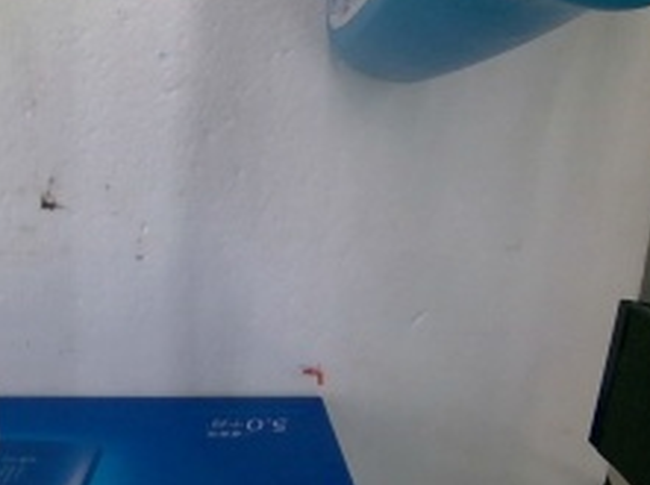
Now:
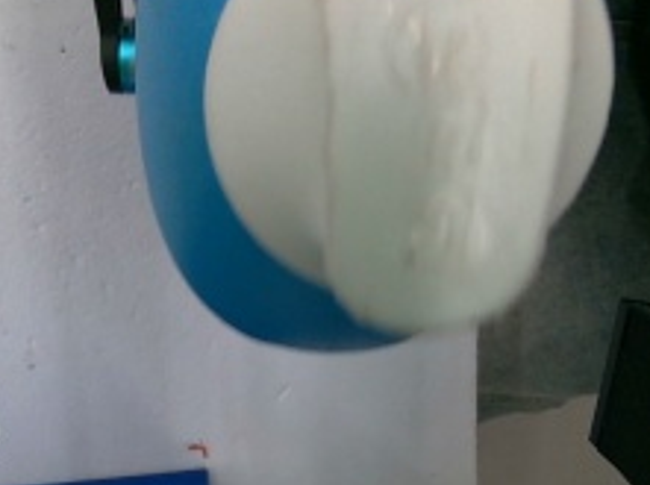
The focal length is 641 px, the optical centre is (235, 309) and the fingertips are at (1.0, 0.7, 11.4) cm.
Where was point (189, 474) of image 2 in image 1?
[303, 401]
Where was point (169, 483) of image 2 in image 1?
[284, 406]
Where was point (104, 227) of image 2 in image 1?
[246, 100]
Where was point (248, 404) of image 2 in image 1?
[376, 328]
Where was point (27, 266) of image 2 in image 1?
[152, 137]
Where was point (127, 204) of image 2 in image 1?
[277, 75]
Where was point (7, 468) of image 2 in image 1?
[100, 374]
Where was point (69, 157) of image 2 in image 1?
[219, 10]
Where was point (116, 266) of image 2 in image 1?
[253, 148]
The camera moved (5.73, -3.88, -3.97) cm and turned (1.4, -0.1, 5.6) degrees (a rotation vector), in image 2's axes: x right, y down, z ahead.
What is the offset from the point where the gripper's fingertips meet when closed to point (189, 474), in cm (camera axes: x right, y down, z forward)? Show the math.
Same point in image 1: (303, 401)
Lens distortion: small
With the camera's turn undone = (303, 401) rotated by (-1.4, 0.1, -5.6) degrees = (314, 410)
Parallax in x = 314 - 189 = 125 px
Pixels from centre = 314 - 235 = 79 px
Depth = (focal length · move right - pixels from centre · move ahead) / parallax = (641 · 5.73 - 79 · (-3.97)) / 125 = (3672.93 - (-313.63)) / 125 = 3986.56 / 125 = 31.9 cm
Right of the camera = (x - centre x) · depth / focal length = (189 - 235) · 31.9 / 641 = -2.3 cm
Down from the camera = (y - centre y) · depth / focal length = (474 - 309) · 31.9 / 641 = 8.2 cm
From the fingertips = (right, down, depth) - fingertips = (-2.3, 8.2, 31.9) - (1.0, 0.7, 11.4) = (-3.3, 7.5, 20.5) cm
Between the fingers? no
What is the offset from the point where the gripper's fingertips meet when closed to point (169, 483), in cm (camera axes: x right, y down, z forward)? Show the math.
Same point in image 1: (284, 406)
Lens distortion: small
With the camera's turn undone = (284, 406) rotated by (-1.4, 0.1, -5.6) degrees = (295, 417)
Parallax in x = 295 - 169 = 126 px
Pixels from centre = 295 - 235 = 60 px
Depth = (focal length · move right - pixels from centre · move ahead) / parallax = (641 · 5.73 - 60 · (-3.97)) / 126 = (3672.93 - (-238.2)) / 126 = 3911.13 / 126 = 31.0 cm
Right of the camera = (x - centre x) · depth / focal length = (169 - 235) · 31.0 / 641 = -3.2 cm
Down from the camera = (y - centre y) · depth / focal length = (483 - 309) · 31.0 / 641 = 8.4 cm
From the fingertips = (right, down, depth) - fingertips = (-3.2, 8.4, 31.0) - (1.0, 0.7, 11.4) = (-4.2, 7.7, 19.6) cm
Between the fingers? no
